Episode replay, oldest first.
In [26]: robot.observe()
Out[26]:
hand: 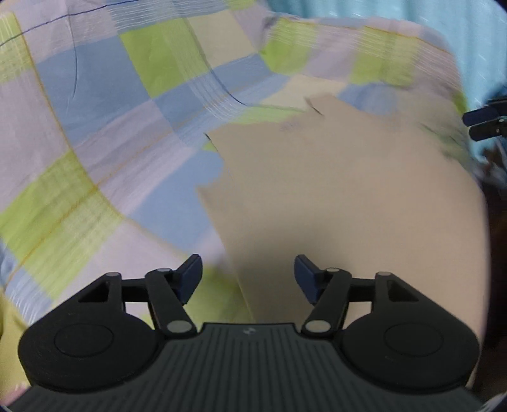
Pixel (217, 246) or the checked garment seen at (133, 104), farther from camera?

the checked garment seen at (133, 104)

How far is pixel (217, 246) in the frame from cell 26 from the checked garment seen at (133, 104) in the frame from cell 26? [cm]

roughly 27.8 centimeters

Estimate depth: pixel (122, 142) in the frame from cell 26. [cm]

roughly 32.4 centimeters

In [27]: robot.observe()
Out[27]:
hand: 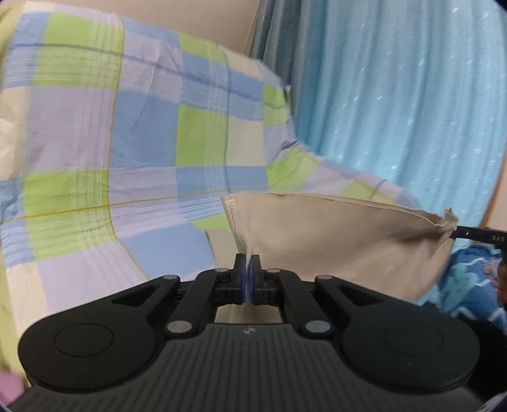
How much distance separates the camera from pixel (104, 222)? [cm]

roughly 38.3 centimeters

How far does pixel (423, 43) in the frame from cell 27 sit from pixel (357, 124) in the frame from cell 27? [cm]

roughly 46.4 centimeters

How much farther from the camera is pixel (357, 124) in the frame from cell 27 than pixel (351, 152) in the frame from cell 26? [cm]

52.5 centimeters

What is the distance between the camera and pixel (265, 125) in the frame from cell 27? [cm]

roughly 76.1 centimeters

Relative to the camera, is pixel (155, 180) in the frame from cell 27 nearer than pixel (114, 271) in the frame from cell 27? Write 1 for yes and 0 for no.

0

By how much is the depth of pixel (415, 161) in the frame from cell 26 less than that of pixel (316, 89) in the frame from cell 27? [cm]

67.1 centimeters

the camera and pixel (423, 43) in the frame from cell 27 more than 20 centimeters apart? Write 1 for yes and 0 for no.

1

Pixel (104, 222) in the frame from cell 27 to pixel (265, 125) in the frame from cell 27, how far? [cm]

roughly 57.9 centimeters

